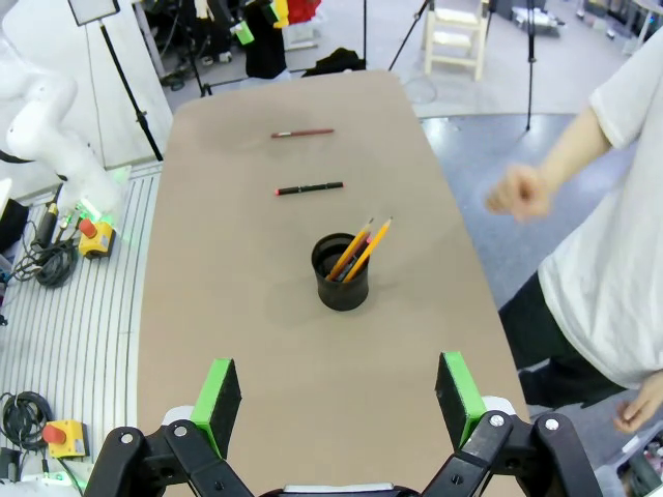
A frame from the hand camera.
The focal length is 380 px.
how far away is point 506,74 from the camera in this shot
255.2cm
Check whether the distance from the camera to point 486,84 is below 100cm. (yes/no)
no
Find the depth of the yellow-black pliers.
yellow-black pliers not visible
